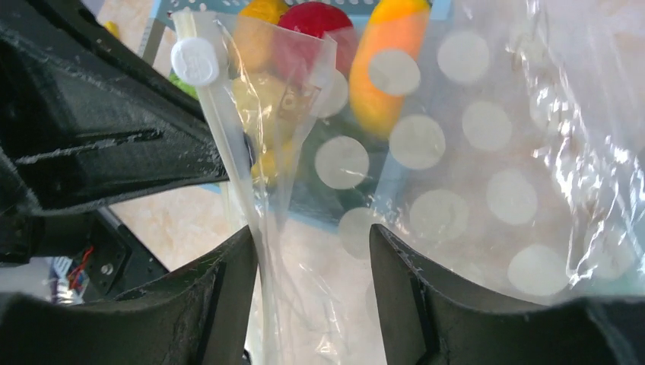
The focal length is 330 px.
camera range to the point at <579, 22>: 239mm
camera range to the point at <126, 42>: 502mm
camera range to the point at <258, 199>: 134mm
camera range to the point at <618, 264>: 205mm
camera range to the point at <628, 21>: 226mm
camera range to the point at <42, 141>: 119mm
